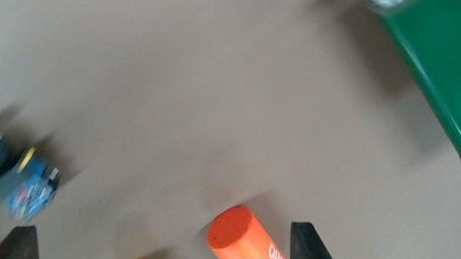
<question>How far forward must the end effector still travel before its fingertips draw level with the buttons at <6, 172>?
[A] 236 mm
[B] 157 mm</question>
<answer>[B]</answer>
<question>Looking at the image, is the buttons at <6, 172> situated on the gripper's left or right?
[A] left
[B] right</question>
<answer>[A]</answer>
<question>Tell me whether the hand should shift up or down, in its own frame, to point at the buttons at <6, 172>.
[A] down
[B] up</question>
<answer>[A]</answer>
